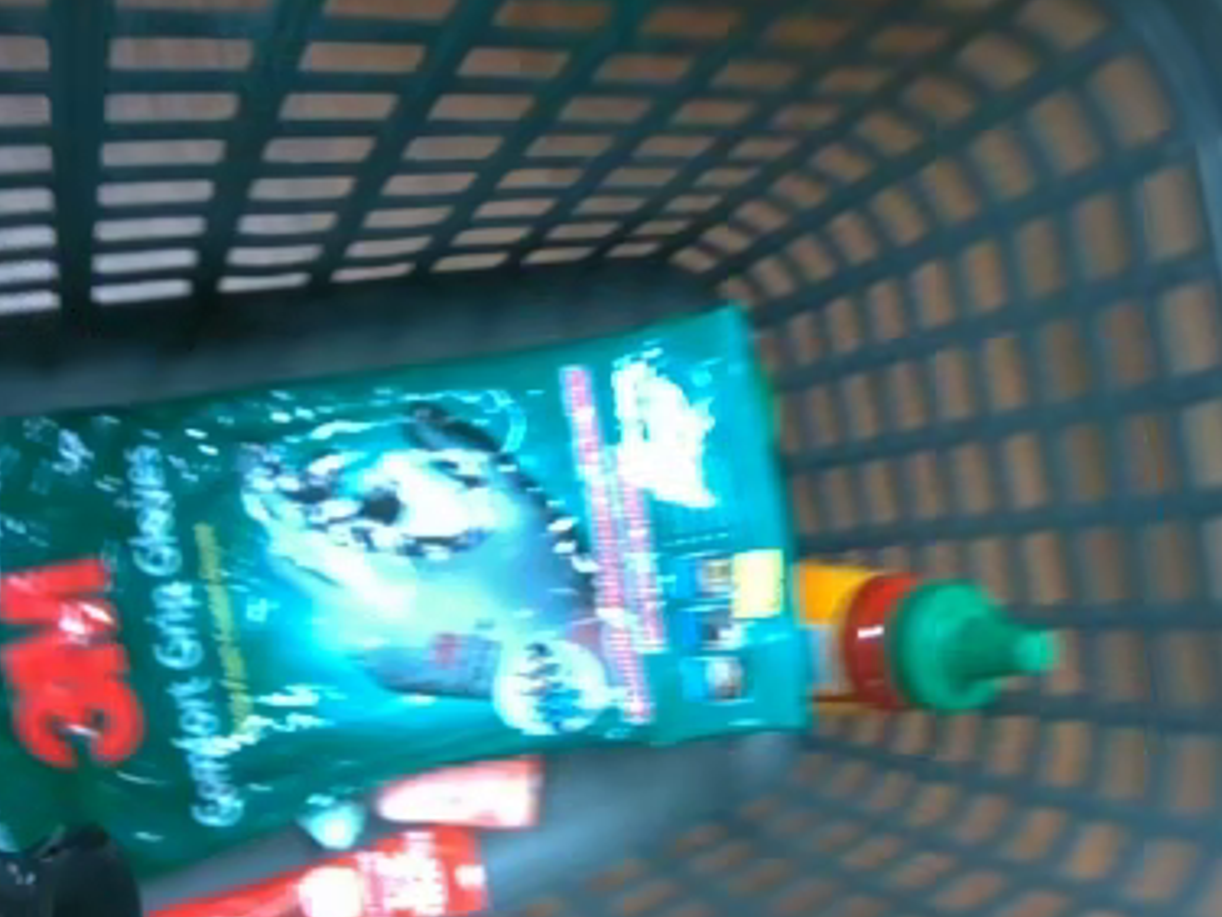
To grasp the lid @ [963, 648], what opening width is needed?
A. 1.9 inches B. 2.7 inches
A
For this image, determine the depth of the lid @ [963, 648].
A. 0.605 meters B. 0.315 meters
B
